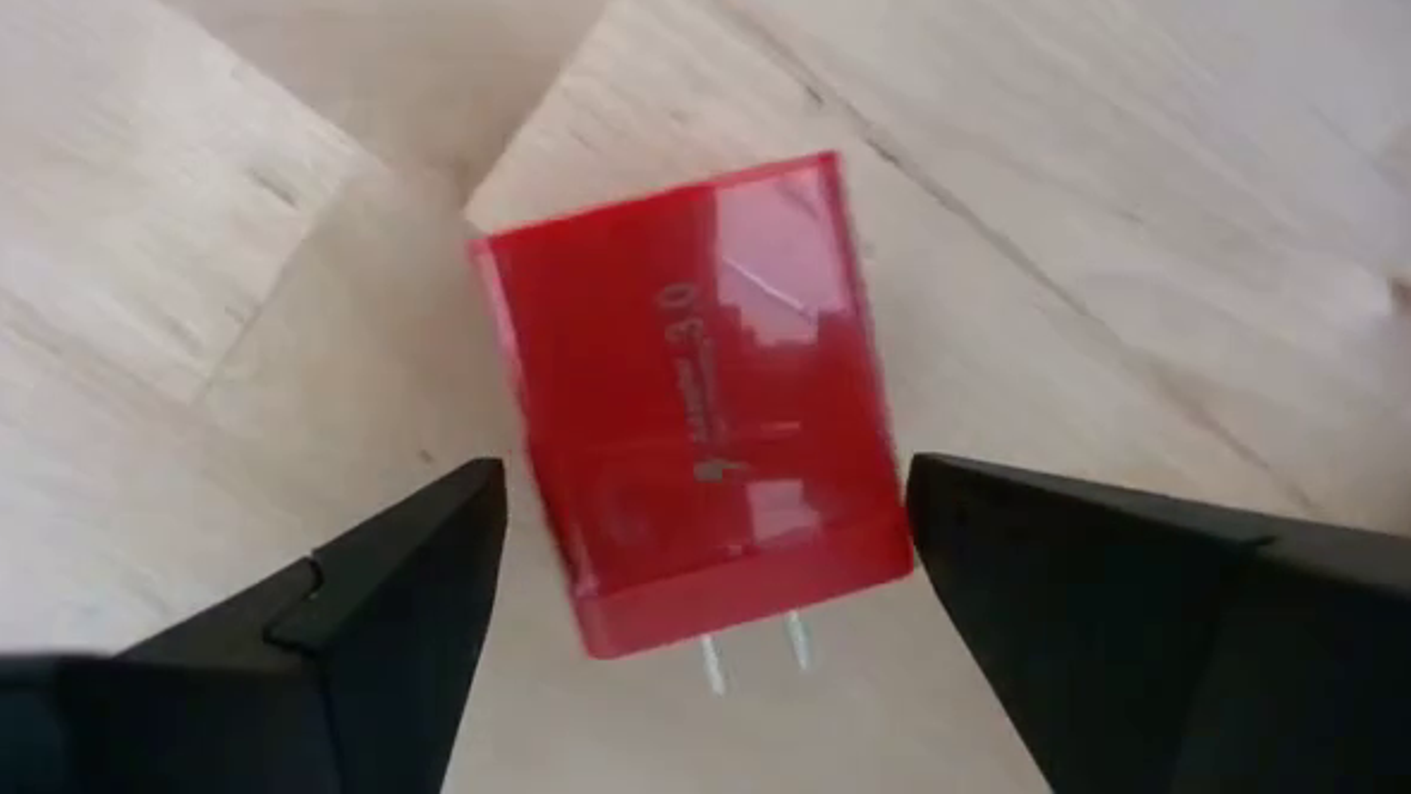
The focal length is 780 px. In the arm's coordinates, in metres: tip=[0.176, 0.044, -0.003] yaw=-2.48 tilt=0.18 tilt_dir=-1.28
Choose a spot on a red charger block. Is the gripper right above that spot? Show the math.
Red charger block: pixel (680, 307)
Where the gripper would land: (717, 495)
Gap right in the picture ~ -0.006 m
Gap up in the picture ~ 0.028 m
Picture right, in the arm's axes = (cos(yaw), sin(yaw)) = (cos(-2.48), sin(-2.48)) = (-0.789, -0.614)
Picture up, in the arm's axes = (-sin(yaw), cos(yaw)) = (0.614, -0.789)
Move = gap right * picture right + gap up * picture up = -0.006 * (-0.789, -0.614) + 0.028 * (0.614, -0.789) = (0.022, -0.018) m
Target = tip + move = (0.176, 0.044) + (0.022, -0.018) = (0.198, 0.026) m
Length of the move = sqrt(0.022**2 + (-0.018)**2) = 0.028 m
Lined up (within 0.02 m)? 0.028 >= 0.02, so no
